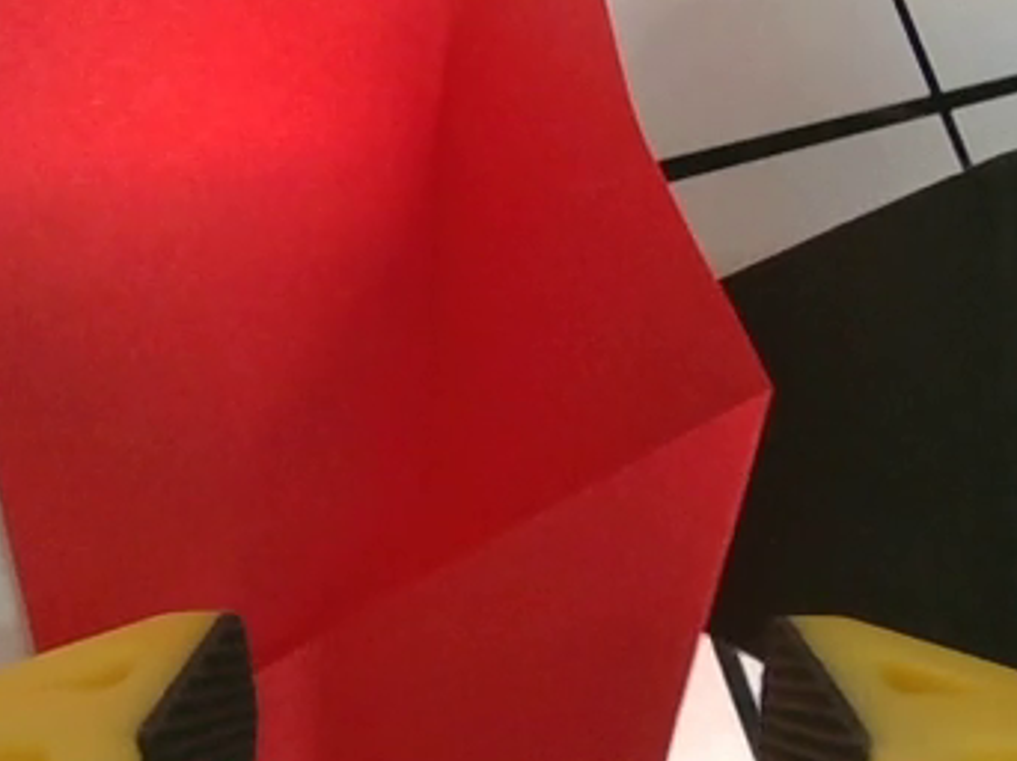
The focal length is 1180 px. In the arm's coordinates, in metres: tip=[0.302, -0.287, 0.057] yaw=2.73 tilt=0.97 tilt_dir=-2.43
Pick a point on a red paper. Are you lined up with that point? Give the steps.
Red paper: at (319, 266)
Where the gripper would land if it went straight down: (287, 681)
Error right in the image ~ 0.002 m
Error up in the image ~ 0.050 m
Image right, in the arm's axes = (cos(yaw), sin(yaw)) = (cos(2.73), sin(2.73)) = (-0.916, 0.400)
Image up, in the arm's axes = (-sin(yaw), cos(yaw)) = (-0.400, -0.916)
Move = error right * image right + error up * image up = 0.002 * (-0.916, 0.400) + 0.050 * (-0.400, -0.916) = (-0.022, -0.045) m
Target = tip + move = (0.302, -0.287) + (-0.022, -0.045) = (0.280, -0.332) m
Length of the move = sqrt((-0.022)**2 + (-0.045)**2) = 0.050 m
Lined up (within 0.02 m)? 0.050 >= 0.02, so no
